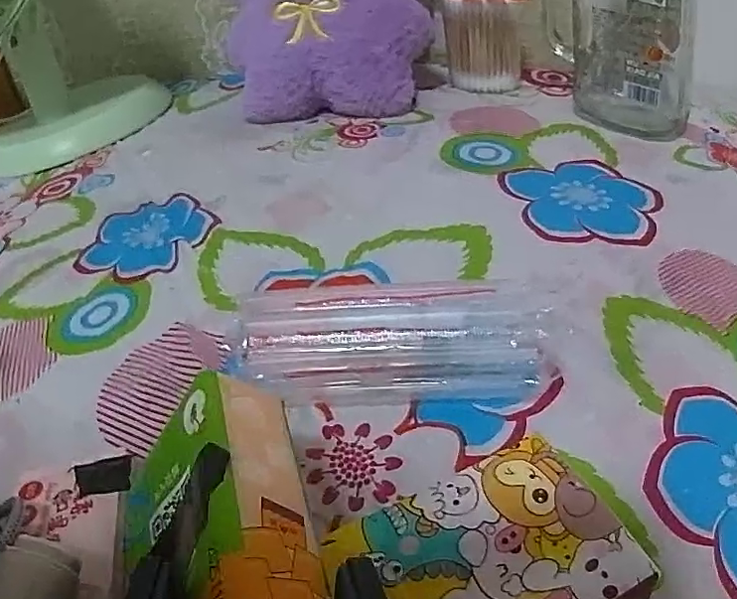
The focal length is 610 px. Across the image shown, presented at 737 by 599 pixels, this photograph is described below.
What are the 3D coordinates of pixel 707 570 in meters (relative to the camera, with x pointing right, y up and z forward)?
(0.095, -0.065, 0.135)

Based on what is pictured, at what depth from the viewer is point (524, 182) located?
1.004ft

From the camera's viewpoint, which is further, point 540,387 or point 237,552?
point 540,387

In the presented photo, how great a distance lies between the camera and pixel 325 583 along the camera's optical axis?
0.10 metres

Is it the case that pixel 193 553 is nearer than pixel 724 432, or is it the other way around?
pixel 193 553

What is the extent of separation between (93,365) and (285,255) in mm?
94

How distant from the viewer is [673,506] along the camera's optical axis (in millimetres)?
152

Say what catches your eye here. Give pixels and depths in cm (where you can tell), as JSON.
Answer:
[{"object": "cotton swab tub", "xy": [482, 41], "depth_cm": 40.4}, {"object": "cartoon-printed tissue pack", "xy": [516, 567], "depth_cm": 11.8}, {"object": "glass jar", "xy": [636, 21]}, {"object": "clear plastic case", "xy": [387, 339]}]

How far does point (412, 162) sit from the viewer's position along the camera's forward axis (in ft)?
1.09

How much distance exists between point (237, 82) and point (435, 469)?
42.9 cm

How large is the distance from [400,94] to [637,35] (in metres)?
0.16

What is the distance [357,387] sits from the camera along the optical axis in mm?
193

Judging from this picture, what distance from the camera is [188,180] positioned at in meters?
0.35

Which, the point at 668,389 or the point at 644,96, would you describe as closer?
the point at 668,389

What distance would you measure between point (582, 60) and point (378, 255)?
217mm

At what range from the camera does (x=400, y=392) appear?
19.2 cm

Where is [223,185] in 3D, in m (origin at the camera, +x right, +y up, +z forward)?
(-0.079, 0.066, 0.335)

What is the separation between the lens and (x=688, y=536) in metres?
0.14
